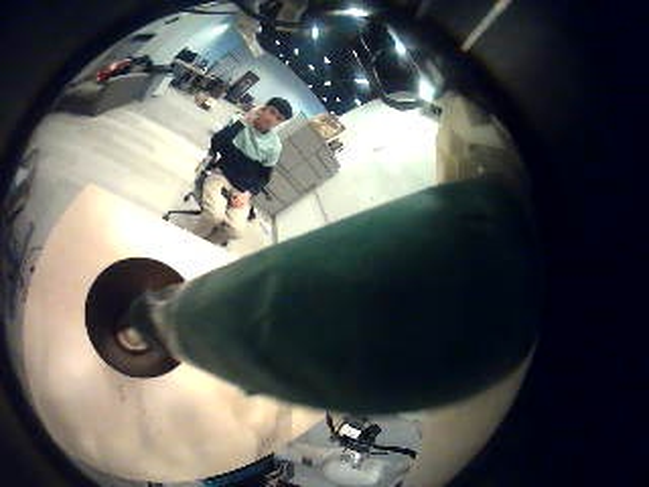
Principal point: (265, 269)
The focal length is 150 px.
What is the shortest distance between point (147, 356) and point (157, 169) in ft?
6.069

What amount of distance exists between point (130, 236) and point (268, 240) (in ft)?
6.596

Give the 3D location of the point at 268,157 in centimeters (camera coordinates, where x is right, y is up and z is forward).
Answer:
(0.9, 82.3, 94.5)

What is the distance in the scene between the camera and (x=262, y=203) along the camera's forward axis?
91.21 inches

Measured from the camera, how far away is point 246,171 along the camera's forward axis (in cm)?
94.8

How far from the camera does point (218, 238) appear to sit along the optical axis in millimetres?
1000

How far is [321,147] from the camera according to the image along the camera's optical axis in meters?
1.519

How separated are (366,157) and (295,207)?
4.232 feet

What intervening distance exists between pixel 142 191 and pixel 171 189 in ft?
1.011

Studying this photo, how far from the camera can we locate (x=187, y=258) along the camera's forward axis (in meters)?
0.431

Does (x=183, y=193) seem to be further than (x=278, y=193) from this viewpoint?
No

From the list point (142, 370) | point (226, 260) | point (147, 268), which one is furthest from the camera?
point (226, 260)

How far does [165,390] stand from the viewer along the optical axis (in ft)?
0.796

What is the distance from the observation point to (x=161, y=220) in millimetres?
398

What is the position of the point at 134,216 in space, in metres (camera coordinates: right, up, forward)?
(-0.380, 0.155, 0.330)

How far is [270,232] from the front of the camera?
7.694 ft

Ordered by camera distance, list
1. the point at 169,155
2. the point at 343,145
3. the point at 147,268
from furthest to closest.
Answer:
1. the point at 343,145
2. the point at 169,155
3. the point at 147,268

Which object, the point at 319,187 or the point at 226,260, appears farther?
the point at 319,187

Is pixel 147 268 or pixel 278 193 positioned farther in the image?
pixel 278 193

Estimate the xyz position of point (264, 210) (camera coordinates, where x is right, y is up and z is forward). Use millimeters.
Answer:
(-47, 1005, 2427)

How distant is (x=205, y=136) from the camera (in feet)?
6.868

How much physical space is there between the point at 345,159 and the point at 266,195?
165.8 cm

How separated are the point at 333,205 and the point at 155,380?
2098 millimetres
